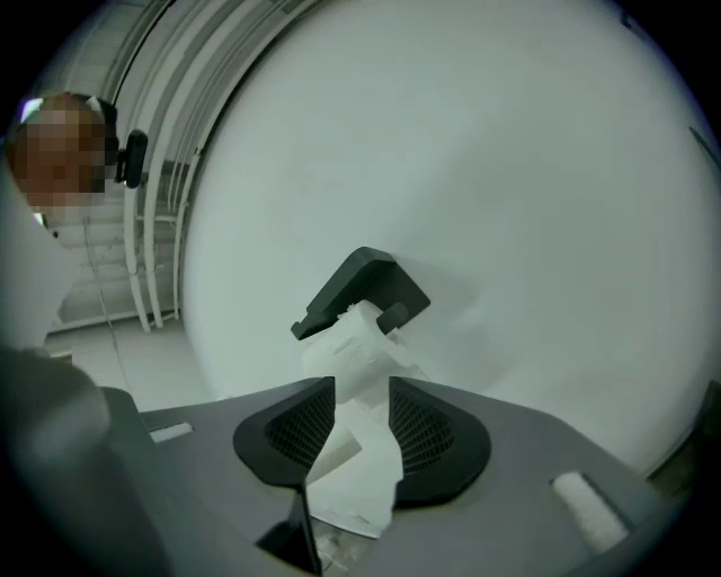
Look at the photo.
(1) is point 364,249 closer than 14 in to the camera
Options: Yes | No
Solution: Yes
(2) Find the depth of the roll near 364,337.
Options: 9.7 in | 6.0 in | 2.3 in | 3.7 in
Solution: 6.0 in
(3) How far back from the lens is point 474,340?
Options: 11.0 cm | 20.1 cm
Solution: 20.1 cm
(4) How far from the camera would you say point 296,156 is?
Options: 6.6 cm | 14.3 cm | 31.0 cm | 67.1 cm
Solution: 31.0 cm
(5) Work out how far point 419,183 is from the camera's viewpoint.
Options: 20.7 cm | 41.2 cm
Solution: 20.7 cm
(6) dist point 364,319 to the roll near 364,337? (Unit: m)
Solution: 0.018 m
